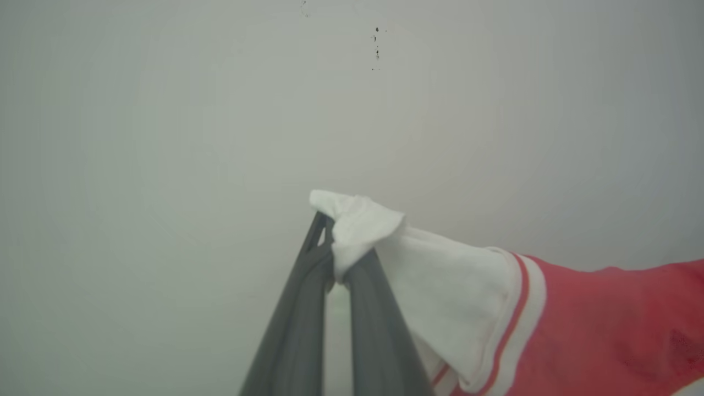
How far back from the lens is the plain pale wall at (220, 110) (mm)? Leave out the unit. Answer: 376
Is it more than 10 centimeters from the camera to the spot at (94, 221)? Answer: Yes.
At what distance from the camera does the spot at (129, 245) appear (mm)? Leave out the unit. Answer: 370
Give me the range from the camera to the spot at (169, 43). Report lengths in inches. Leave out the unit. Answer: 14.4
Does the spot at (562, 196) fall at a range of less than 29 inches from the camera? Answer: Yes.
